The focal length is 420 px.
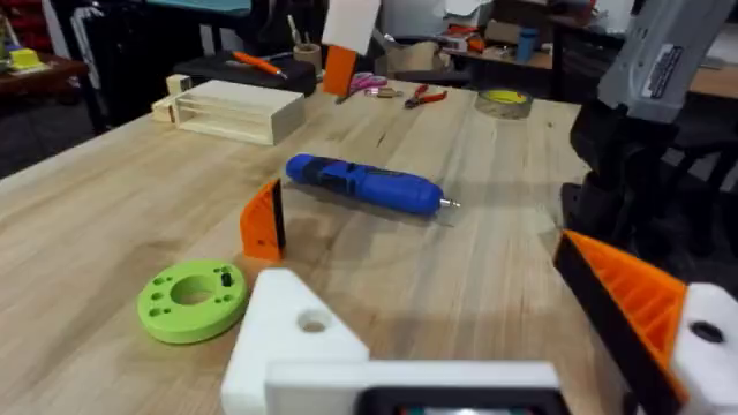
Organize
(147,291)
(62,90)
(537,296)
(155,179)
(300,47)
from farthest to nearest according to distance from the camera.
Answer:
(62,90) > (300,47) > (155,179) > (537,296) > (147,291)

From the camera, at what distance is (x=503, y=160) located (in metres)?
0.64

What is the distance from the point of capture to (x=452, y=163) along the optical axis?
62.9 cm

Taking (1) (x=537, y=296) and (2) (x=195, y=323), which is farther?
(1) (x=537, y=296)

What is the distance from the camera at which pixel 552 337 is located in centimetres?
35.9

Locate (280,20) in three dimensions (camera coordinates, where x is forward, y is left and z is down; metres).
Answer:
(1.475, 0.299, -0.673)

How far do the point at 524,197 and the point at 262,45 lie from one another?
1.29m

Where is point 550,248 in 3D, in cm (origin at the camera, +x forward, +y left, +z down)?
(46.3, -20.4, 4.0)

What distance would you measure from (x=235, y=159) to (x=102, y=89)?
2104mm

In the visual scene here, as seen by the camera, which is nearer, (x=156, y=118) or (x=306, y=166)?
(x=306, y=166)

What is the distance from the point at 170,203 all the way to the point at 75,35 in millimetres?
2292

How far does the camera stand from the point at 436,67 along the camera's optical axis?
1561mm

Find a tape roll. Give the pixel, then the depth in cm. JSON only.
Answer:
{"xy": [505, 103], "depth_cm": 79.1}

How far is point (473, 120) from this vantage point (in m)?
0.78

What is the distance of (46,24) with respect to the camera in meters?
3.26

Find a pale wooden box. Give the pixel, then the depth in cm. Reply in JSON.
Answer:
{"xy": [235, 110], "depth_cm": 65.7}

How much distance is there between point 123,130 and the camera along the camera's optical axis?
2.259 ft

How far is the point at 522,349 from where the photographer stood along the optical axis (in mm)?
348

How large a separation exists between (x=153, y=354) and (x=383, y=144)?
1.488 feet
